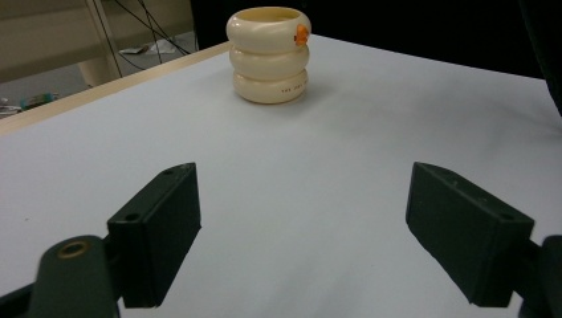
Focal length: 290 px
Looking at this photo, what's the depth of the point at 369,133?
a: 4.0 in b: 13.0 in c: 2.3 in d: 7.3 in
Answer:
b
How far off is the point at 96,160 from whoever took this picture?
a: 11.3 in b: 17.2 in
Answer:
a
Please compare the point at 249,57 and the point at 430,233 and say which is nearer to the camera.
a: the point at 249,57 b: the point at 430,233
Answer:
b
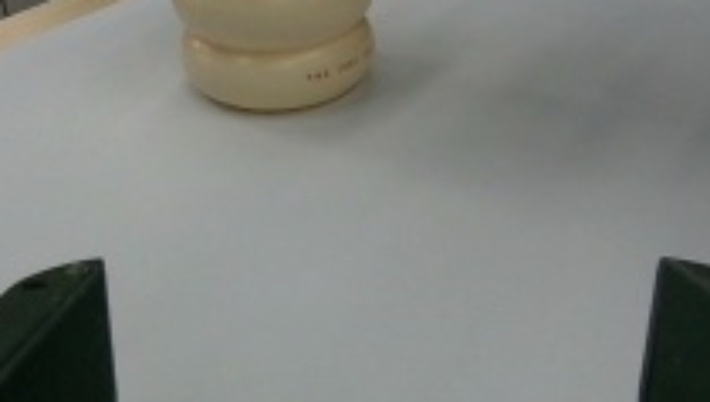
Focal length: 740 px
Looking at this photo, what's the depth of the point at 103,109?
a: 130.1 in b: 31.1 in c: 63.6 in d: 15.2 in
Answer:
d
How far off is the point at 600,170 from whoever took this picture?
a: 13.4 in b: 27.1 in
Answer:
a
Please compare the point at 393,103 and the point at 701,217 and say which is nearer to the camera.
a: the point at 701,217 b: the point at 393,103
Answer:
a
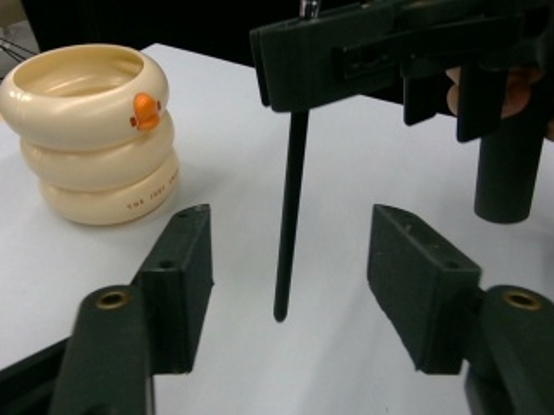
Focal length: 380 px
Looking at this photo, what's the depth of the point at 213,320?
a: 2.1 in b: 8.9 in c: 4.4 in
Answer:
b
How far off is the point at 153,222 from whoever took this picture?
a: 6.4 in b: 11.0 in c: 2.2 in d: 3.7 in
Answer:
b
Please compare the point at 321,388 and the point at 87,217 and say which is nearer to the camera.
a: the point at 321,388 b: the point at 87,217
Answer:
a
